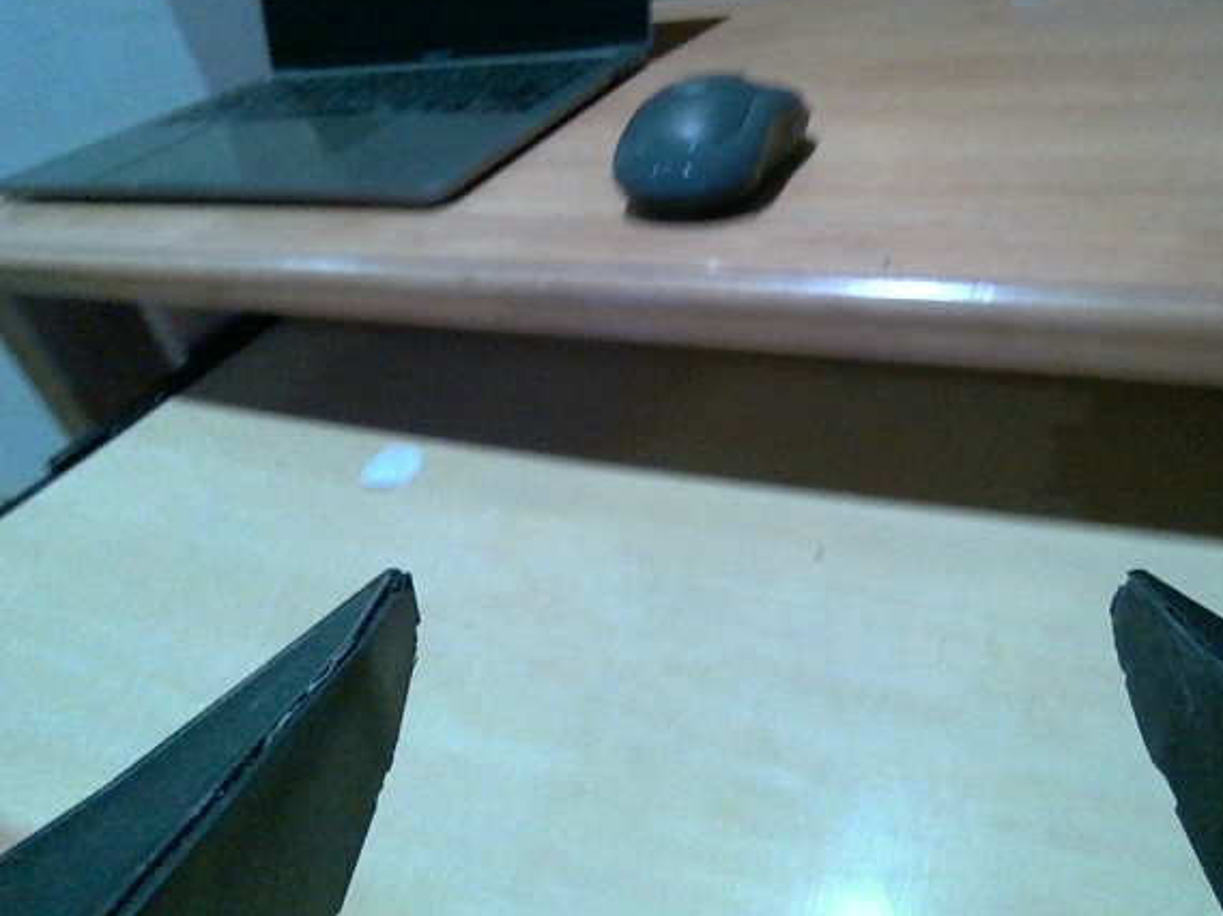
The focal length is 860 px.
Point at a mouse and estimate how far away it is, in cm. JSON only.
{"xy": [710, 138], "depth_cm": 30.1}
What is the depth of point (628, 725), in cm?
24.2
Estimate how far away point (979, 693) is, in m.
0.23
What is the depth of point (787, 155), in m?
0.36
